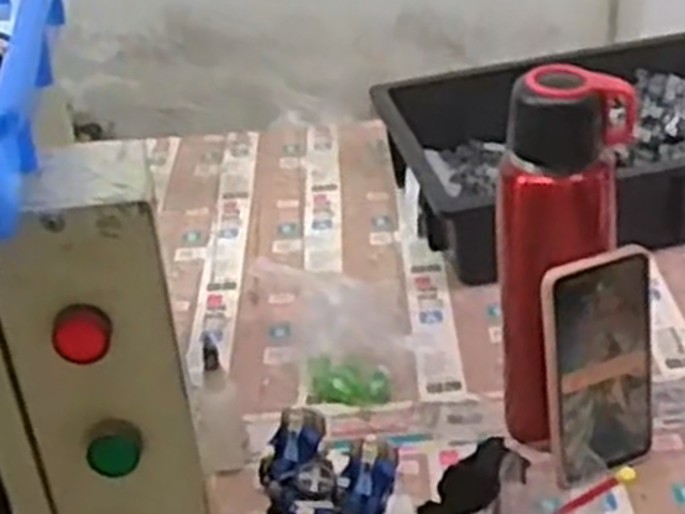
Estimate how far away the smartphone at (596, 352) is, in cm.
72.6
